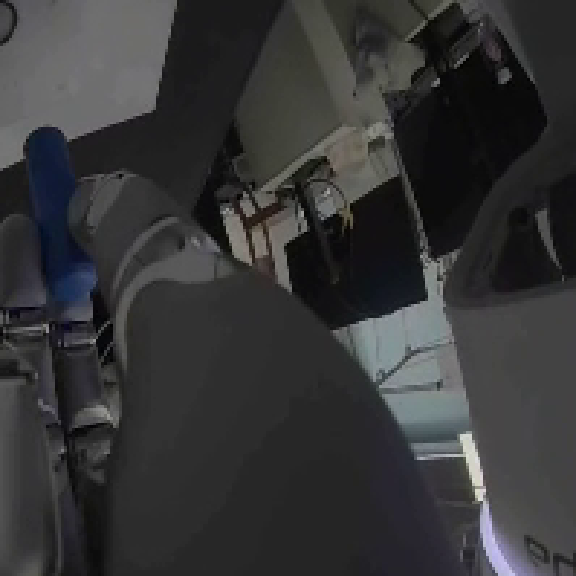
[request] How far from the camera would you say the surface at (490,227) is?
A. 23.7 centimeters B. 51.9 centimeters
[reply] A
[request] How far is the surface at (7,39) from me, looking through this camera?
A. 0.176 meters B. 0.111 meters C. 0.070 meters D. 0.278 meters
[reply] B
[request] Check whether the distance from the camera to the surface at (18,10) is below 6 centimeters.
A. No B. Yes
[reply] A
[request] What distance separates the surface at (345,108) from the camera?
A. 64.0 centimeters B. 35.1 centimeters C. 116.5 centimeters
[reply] C
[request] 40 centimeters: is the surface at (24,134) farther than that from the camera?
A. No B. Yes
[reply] A
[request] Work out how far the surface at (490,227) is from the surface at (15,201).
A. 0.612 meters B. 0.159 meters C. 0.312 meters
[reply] C
